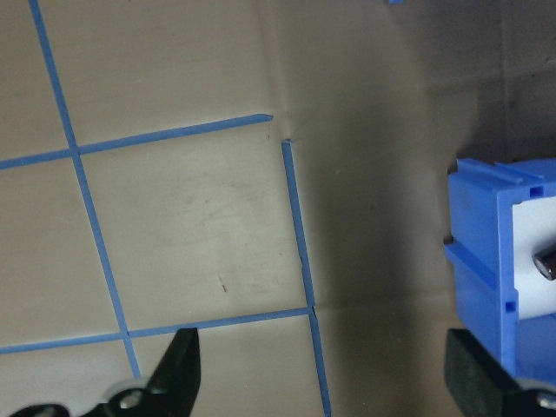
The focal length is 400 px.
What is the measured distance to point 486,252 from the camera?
0.366 metres

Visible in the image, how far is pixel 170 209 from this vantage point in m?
0.471

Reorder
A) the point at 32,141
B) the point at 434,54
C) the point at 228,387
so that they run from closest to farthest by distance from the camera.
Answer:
the point at 434,54 → the point at 32,141 → the point at 228,387

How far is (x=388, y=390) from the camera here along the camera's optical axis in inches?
20.18

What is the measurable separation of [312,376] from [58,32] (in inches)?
19.61

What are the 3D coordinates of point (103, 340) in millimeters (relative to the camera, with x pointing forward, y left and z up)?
(517, 229, -169)

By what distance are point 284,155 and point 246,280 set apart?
15.7 cm

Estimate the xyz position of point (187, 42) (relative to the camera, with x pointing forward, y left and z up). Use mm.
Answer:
(427, 100, 177)

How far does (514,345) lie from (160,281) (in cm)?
38.4

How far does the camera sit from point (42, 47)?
1.429 feet

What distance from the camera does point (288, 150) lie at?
1.470 ft

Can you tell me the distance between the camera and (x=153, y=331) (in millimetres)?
510

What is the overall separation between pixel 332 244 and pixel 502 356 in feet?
0.655

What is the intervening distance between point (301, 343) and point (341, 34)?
0.363m

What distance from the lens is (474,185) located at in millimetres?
368

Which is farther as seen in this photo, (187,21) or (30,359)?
(30,359)

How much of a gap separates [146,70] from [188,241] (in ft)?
0.647

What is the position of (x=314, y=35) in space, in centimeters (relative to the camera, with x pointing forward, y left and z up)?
(41.9, -3.4, 18.1)

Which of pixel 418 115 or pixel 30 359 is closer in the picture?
pixel 418 115

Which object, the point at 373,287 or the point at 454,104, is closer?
the point at 454,104

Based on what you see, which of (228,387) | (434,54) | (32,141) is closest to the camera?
(434,54)

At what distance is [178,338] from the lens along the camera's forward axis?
0.438ft

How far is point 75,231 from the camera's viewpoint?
48.4cm
